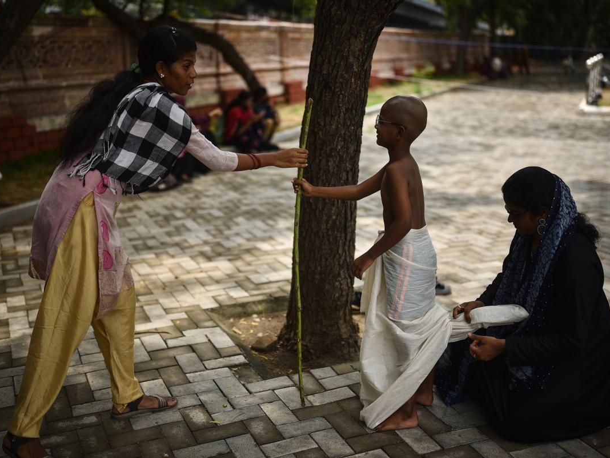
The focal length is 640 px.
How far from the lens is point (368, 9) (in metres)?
3.49

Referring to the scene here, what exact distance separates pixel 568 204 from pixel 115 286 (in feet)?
6.99

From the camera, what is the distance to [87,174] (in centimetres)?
281

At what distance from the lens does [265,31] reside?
15360 millimetres

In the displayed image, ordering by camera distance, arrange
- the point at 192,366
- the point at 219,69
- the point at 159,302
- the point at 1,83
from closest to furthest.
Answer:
the point at 192,366
the point at 159,302
the point at 1,83
the point at 219,69

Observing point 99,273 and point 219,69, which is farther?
point 219,69

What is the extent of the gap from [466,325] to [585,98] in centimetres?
1811

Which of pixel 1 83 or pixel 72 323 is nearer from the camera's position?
pixel 72 323

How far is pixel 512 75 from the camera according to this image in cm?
2873

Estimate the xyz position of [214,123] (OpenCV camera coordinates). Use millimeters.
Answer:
(-1532, -1787, 10754)

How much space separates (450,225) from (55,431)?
16.1 ft

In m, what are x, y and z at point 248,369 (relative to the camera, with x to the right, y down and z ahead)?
(-0.34, 0.85, 3.84)

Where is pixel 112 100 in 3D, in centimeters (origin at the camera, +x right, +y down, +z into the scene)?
(-86, -57, 283)

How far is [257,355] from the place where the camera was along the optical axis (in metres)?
4.10

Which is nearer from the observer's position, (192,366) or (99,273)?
(99,273)

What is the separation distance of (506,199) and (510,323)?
2.00 ft

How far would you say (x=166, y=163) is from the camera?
9.56 feet

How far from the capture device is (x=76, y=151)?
284cm

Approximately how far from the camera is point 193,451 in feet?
9.80

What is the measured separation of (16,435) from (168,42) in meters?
1.87

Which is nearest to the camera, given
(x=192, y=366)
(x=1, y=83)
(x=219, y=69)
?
(x=192, y=366)

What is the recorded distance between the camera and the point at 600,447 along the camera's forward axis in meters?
2.99

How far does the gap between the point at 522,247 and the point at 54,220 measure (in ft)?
7.34
